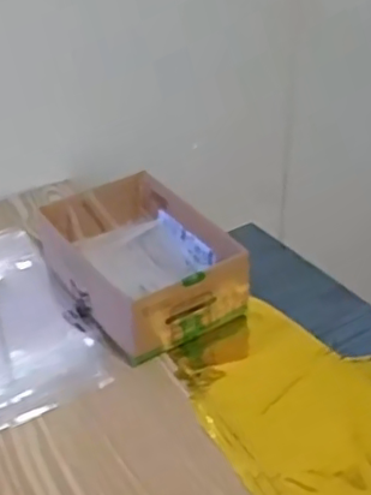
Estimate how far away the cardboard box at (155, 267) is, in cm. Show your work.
Edge pixels: (76, 309), (229, 235)
Actual span ≈ 16.0 cm
Span in pixels = √((229 − 76)² + (309 − 235)²) = 170 px
Focal length ≈ 730 px
Depth = focal length × actual span / span in pixels = 730 × 16.0 / 170 = 68.7 cm
